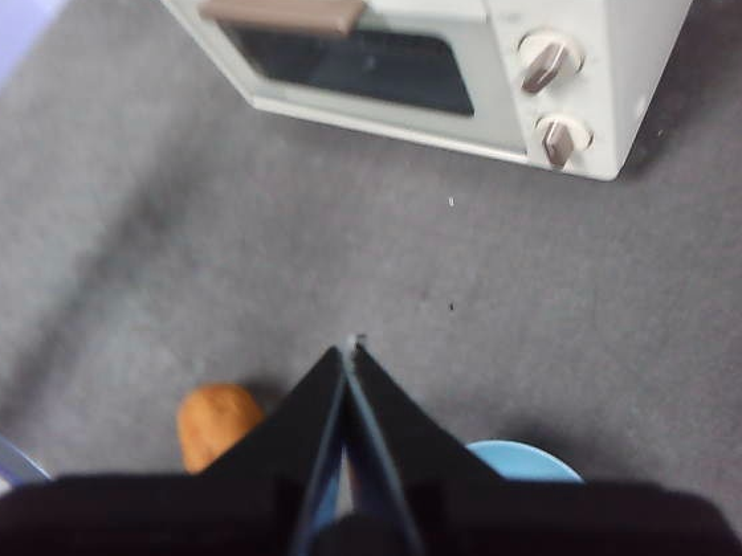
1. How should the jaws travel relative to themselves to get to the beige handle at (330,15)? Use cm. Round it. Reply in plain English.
My fingers reach the beige handle at (330,15) once I move 1 cm to the left, 7 cm up and 28 cm forward.
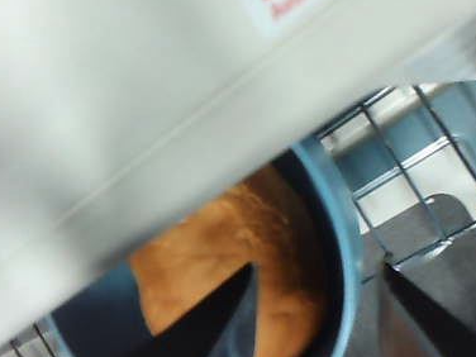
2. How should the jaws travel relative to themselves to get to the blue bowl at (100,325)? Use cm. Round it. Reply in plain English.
My fingers reach the blue bowl at (100,325) once I move 8 cm to the left, 6 cm down and 6 cm forward.
